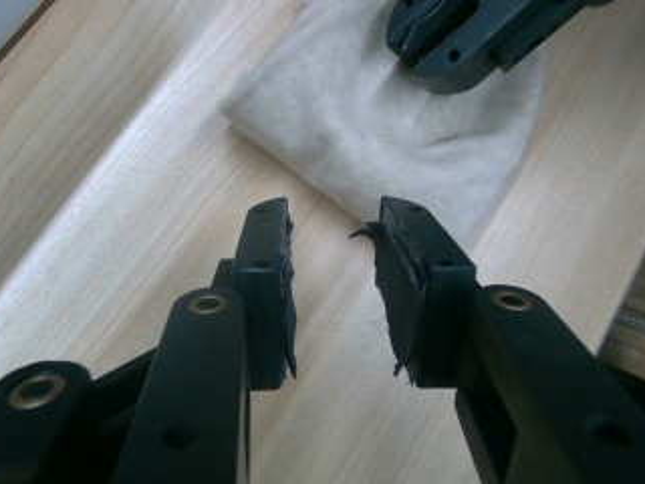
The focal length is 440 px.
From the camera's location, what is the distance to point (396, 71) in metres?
0.137

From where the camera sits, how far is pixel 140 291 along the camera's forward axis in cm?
13.4

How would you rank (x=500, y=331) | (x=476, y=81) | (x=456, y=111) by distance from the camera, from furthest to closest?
1. (x=456, y=111)
2. (x=476, y=81)
3. (x=500, y=331)

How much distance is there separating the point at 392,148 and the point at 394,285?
5.5 cm

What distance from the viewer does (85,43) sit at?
5.61 inches

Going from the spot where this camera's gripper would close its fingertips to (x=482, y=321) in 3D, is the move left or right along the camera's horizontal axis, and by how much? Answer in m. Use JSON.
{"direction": "right", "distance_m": 0.021}

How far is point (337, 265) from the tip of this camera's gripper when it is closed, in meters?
0.032

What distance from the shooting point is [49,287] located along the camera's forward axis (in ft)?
0.424

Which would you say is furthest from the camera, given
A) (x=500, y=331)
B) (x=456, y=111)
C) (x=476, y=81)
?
(x=456, y=111)

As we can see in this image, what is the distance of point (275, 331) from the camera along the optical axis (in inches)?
3.25

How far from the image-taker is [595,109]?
0.567 feet

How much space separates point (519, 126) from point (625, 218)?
0.053 m

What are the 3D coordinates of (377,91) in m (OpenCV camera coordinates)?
(0.017, -0.046, 0.134)

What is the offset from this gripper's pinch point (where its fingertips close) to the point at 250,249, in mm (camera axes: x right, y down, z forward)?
(-19, -6, -27)

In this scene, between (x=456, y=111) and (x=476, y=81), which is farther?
(x=456, y=111)

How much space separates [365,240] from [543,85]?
94 millimetres

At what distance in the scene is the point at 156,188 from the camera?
0.139 metres

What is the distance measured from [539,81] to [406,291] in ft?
0.416

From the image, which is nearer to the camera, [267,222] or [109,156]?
[267,222]

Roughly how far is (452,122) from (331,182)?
0.054 metres

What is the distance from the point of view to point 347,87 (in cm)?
12.9

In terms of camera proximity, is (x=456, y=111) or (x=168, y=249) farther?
(x=456, y=111)

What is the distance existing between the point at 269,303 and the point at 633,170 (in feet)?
0.533

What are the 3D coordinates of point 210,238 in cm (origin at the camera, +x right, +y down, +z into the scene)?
(-3.6, -0.1, 14.0)

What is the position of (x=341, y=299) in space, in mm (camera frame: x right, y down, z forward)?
(6, 19, 144)

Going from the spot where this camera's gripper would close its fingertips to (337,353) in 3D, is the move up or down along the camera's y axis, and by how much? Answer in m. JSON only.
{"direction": "down", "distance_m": 0.029}

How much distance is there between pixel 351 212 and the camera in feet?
0.465
